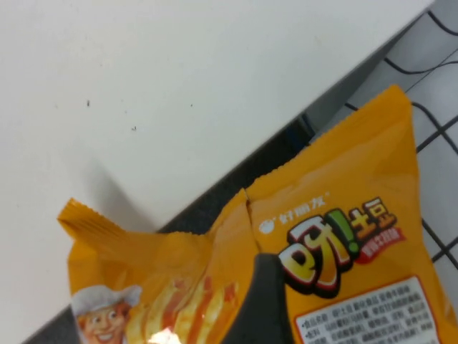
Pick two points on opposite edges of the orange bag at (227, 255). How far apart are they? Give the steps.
Real size ≈ 14.0 cm
Edges: (70, 289), (419, 215)
Apparent size = √((419 − 70)² + (289 − 215)²) = 357 px
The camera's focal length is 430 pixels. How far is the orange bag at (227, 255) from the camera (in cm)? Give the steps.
Distance = focal length × real size / apparent size = 430 × 14.0 / 357 = 16.9 cm
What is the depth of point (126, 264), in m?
0.189
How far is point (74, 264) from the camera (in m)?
0.187
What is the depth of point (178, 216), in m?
0.226
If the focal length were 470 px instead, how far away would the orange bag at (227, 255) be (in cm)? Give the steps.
Distance = focal length × real size / apparent size = 470 × 14.0 / 357 = 18.4 cm
